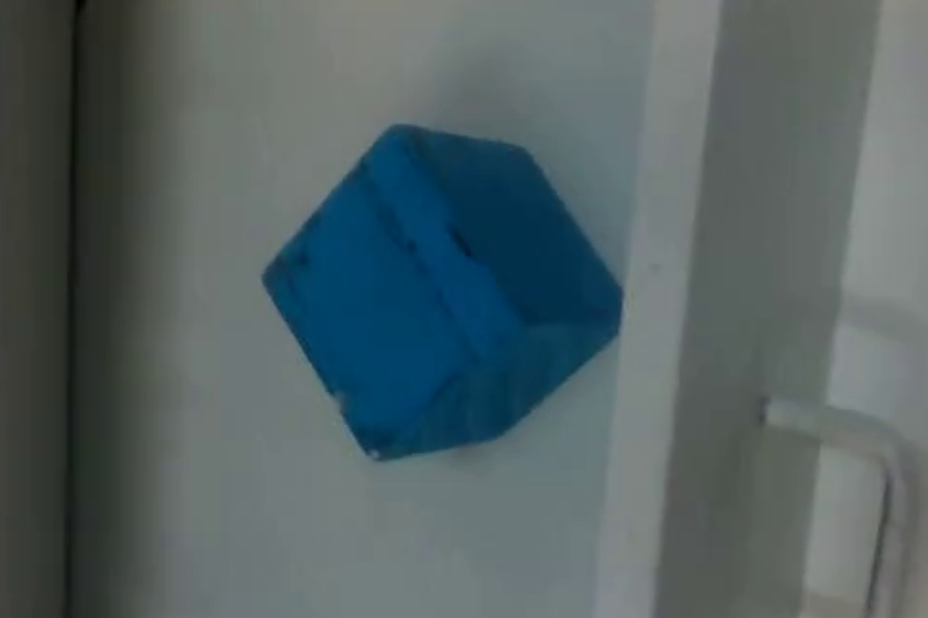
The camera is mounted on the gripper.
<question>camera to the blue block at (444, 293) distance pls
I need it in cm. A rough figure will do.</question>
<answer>24</answer>
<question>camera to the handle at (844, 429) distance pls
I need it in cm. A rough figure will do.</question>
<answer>25</answer>
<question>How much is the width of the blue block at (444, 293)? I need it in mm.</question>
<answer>69</answer>
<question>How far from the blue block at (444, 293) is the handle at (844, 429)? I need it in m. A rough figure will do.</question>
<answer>0.09</answer>
